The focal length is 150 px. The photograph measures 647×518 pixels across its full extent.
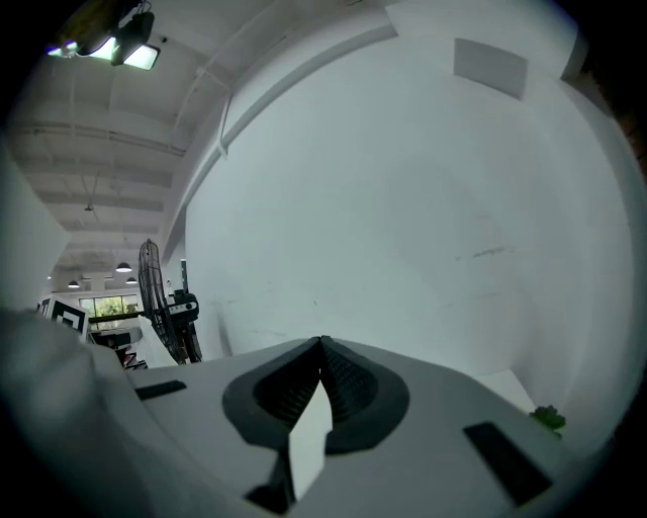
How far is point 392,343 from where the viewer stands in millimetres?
334

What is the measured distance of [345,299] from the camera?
40.3 cm

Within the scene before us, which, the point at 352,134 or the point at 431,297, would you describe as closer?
the point at 431,297

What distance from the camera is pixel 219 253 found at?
78.1 centimetres

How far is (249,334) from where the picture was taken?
0.635 meters

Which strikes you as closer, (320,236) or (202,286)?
(320,236)

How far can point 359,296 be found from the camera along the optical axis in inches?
15.07

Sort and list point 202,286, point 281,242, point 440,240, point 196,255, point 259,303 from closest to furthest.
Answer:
1. point 440,240
2. point 281,242
3. point 259,303
4. point 202,286
5. point 196,255

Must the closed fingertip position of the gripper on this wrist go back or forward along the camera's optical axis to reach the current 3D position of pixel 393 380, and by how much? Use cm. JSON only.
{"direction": "back", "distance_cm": 5.1}

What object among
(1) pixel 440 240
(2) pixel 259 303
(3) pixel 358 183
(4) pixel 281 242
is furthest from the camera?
(2) pixel 259 303

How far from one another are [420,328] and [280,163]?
708mm

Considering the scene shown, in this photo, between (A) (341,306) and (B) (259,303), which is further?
(B) (259,303)

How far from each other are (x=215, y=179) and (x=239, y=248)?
657 millimetres

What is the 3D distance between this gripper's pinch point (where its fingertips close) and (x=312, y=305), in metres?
0.360

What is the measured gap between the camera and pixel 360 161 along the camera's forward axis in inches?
14.83

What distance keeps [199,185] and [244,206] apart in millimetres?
955

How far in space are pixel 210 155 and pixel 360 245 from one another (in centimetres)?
126.6

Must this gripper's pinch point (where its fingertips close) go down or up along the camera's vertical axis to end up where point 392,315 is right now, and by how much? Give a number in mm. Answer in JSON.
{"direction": "down", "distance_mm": 78}

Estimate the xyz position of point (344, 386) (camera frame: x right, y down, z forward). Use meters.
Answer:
(0.013, 0.075, 0.076)

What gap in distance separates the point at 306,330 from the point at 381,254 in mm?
328

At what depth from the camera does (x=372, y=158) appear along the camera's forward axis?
359 millimetres

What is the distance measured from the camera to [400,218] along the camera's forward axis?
1.086ft

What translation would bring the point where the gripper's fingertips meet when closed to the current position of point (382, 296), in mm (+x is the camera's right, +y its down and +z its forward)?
(151, 35, 246)

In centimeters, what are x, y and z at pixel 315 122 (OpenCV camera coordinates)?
(-2.7, -50.7, 45.1)

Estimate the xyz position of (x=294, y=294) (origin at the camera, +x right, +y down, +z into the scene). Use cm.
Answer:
(-9.4, 11.3, 49.2)

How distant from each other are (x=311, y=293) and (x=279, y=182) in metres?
0.426

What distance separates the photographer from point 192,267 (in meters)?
1.101
